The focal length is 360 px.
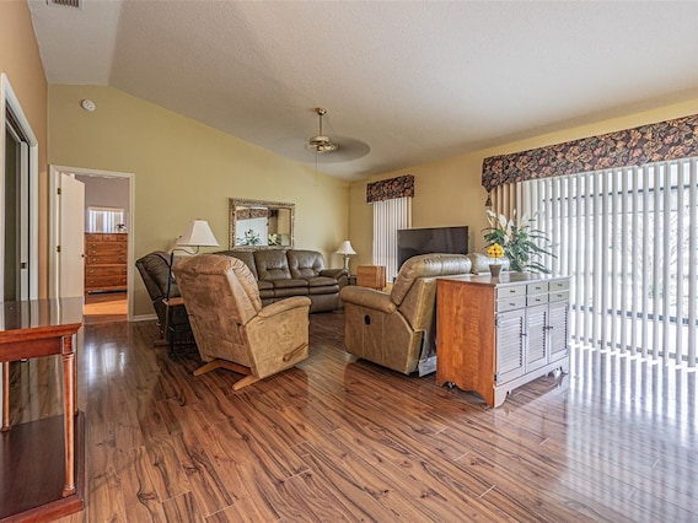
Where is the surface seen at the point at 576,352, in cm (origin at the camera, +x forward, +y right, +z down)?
(386, 235, 95)

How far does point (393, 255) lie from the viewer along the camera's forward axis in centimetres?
661

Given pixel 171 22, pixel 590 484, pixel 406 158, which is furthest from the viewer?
pixel 406 158

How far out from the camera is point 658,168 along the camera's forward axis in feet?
11.8

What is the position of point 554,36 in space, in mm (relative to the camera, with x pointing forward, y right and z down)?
(2767, 1524, -1675)

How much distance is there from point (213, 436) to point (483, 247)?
4199 millimetres

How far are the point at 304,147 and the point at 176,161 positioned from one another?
6.60 ft

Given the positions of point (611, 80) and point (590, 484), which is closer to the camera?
point (590, 484)

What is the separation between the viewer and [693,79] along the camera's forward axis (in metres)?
3.09

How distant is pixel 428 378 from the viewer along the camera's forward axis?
3.01 metres

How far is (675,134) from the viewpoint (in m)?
3.38

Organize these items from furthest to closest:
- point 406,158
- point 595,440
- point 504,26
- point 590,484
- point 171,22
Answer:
point 406,158 → point 171,22 → point 504,26 → point 595,440 → point 590,484

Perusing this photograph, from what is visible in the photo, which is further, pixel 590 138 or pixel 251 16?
pixel 590 138

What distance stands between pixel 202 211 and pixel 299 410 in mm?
4340

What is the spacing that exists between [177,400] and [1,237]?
4.85 ft

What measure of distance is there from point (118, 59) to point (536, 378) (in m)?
5.50

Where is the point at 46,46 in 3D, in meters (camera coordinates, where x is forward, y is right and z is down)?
(3.71, -3.23, -2.29)

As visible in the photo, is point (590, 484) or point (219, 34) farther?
point (219, 34)

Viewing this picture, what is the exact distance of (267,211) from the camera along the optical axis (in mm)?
6505

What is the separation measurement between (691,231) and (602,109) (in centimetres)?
138

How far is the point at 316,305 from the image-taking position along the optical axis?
226 inches

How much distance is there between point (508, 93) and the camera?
143 inches

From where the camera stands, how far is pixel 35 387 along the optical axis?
8.79ft
